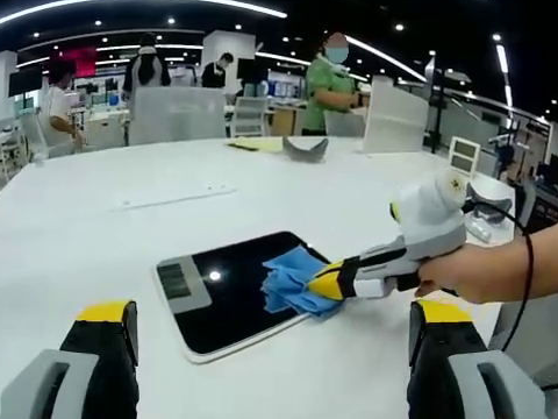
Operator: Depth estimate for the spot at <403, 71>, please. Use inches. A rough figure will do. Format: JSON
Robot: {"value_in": 208}
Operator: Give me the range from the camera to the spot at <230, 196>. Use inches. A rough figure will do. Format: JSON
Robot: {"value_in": 21}
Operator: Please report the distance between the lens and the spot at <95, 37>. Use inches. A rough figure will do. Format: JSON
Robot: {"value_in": 135}
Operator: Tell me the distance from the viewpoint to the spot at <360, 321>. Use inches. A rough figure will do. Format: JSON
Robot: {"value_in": 10}
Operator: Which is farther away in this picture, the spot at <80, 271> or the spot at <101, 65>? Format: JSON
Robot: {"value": "spot at <101, 65>"}
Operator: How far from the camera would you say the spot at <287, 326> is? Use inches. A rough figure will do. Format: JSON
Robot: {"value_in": 10}
